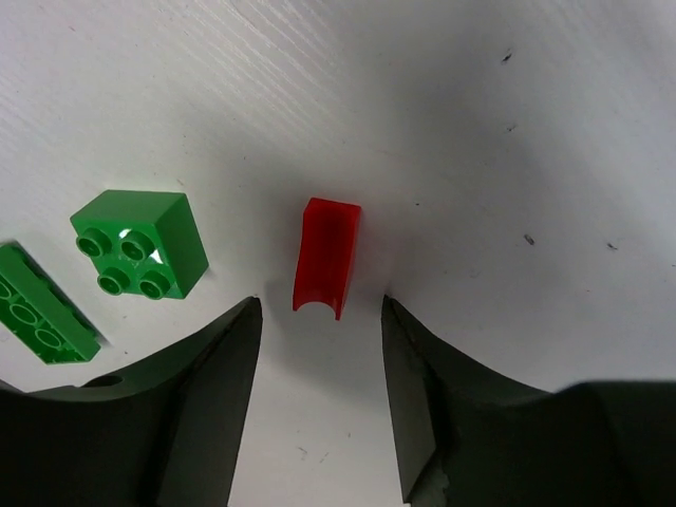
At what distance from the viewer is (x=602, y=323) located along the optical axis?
0.13 meters

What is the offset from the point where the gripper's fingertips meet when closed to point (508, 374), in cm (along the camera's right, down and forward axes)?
(7.2, 2.8, 0.9)

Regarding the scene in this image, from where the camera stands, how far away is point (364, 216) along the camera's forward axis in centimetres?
12.8

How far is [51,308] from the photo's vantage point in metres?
0.18

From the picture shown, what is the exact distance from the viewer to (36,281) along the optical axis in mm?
177

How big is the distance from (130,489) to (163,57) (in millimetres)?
103

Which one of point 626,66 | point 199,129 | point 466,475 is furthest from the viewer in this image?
point 199,129

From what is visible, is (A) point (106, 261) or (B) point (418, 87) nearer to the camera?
(B) point (418, 87)

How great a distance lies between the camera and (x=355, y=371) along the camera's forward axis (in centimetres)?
17.8

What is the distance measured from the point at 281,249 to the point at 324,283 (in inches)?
0.96

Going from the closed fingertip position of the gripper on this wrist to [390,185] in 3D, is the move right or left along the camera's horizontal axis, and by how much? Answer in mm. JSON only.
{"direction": "right", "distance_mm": 21}

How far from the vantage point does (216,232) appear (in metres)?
0.15

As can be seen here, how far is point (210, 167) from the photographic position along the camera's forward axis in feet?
0.42

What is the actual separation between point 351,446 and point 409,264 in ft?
0.42

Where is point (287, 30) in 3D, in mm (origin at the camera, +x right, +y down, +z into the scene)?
(-12, -56, 100)

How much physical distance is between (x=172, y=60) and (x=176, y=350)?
0.251 ft

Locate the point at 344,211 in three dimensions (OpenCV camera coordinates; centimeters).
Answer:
(0.2, -1.4, 12.3)

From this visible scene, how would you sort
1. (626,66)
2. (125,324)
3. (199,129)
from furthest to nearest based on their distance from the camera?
(125,324) → (199,129) → (626,66)

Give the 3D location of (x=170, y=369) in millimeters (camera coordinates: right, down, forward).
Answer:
(-33, 22, 82)

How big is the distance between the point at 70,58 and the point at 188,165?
4.2 cm

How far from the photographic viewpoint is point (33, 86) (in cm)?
12.4

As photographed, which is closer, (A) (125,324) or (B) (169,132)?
(B) (169,132)

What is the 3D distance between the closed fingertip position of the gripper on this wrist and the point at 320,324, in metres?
0.02

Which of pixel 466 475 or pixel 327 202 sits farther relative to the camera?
pixel 327 202

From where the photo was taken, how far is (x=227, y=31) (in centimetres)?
10.3

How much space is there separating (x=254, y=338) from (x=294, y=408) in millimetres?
89

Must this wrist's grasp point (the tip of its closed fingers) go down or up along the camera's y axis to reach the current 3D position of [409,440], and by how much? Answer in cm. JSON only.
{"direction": "down", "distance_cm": 2.4}
